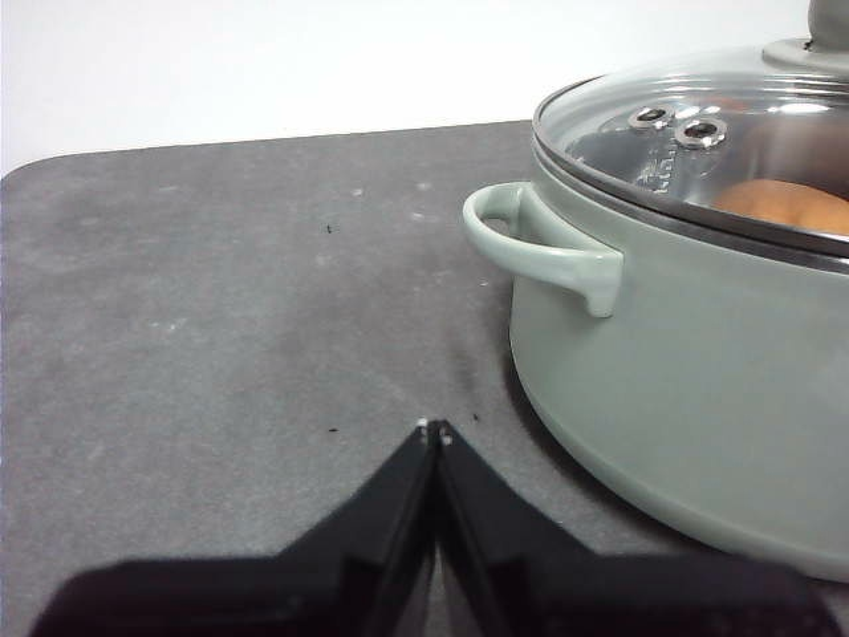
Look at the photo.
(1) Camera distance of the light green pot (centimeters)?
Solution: 19.0 centimetres
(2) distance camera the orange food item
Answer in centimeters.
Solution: 26.2 centimetres
